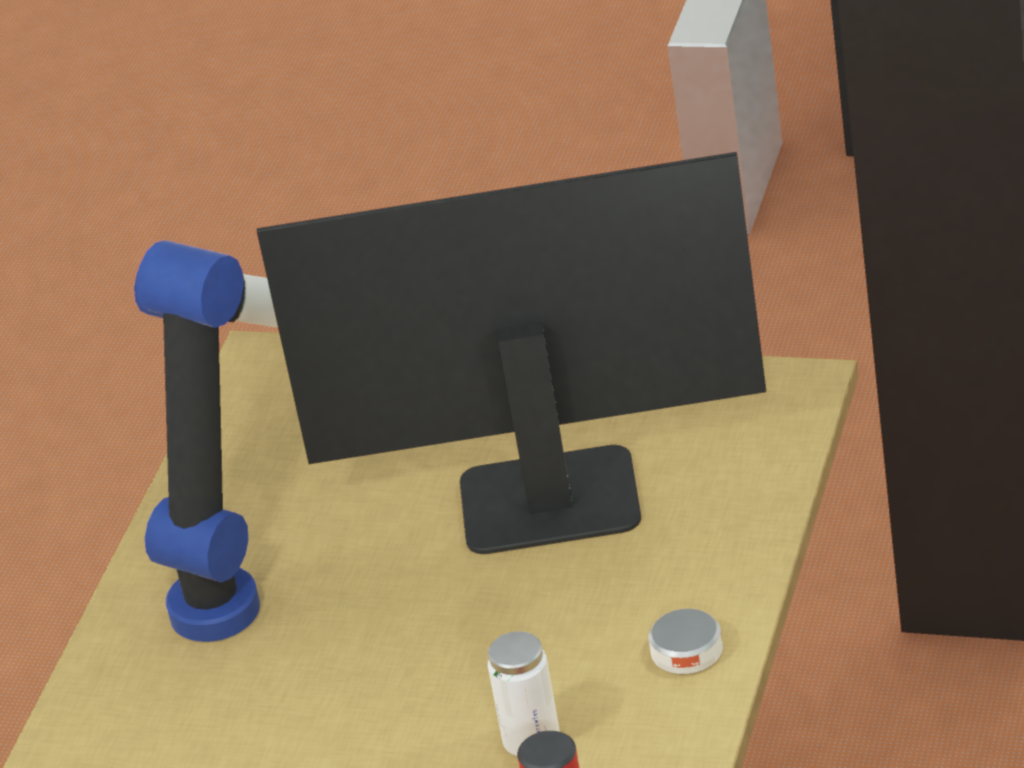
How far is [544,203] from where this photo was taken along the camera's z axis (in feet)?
13.919

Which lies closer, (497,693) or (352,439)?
(497,693)

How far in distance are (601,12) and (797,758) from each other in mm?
2227

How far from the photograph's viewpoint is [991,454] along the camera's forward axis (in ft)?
17.597

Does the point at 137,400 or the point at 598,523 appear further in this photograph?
the point at 137,400

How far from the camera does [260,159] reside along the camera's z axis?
6.975 metres

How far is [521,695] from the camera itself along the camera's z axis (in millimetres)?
4084

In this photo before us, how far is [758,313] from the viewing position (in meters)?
6.352

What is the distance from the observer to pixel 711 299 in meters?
4.343

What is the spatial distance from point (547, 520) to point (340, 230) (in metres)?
0.485

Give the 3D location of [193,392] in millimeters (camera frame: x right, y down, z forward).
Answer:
(-376, 10, 4252)

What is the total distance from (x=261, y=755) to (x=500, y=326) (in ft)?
1.936

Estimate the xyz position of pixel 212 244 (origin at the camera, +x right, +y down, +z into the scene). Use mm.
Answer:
(-562, -262, 6765)

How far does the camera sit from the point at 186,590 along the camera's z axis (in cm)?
438.2

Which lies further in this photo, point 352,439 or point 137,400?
point 137,400

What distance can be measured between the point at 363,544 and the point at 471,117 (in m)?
2.591

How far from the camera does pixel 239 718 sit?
4275 mm
